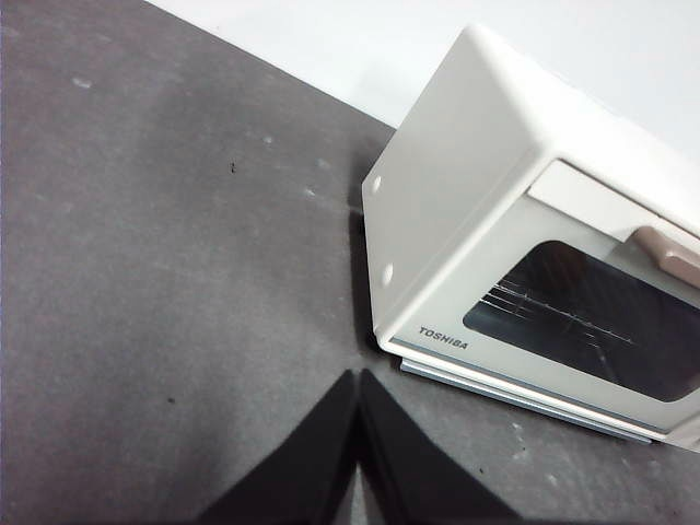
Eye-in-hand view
the oven at pixel <525, 252> from gripper fingertips (centimetres) ... 20.2
